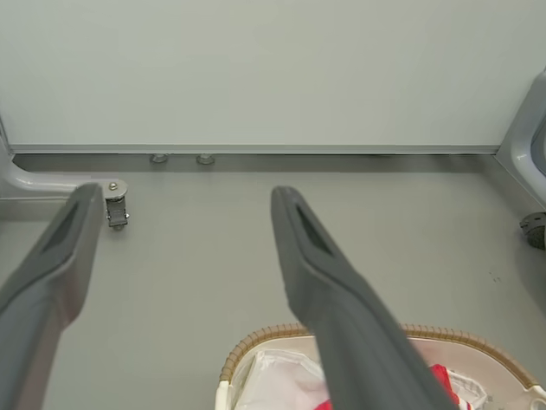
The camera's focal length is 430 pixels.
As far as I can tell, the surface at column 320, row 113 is 30.4 inches from the camera.
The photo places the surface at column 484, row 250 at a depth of 31.2 inches.
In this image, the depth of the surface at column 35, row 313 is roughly 2.6 inches.
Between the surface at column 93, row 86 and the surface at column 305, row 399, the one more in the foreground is the surface at column 305, row 399.
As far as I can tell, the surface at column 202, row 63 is 26.1 inches from the camera.
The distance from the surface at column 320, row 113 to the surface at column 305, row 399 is 18.6 inches.
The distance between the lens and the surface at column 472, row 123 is 33.6 inches.
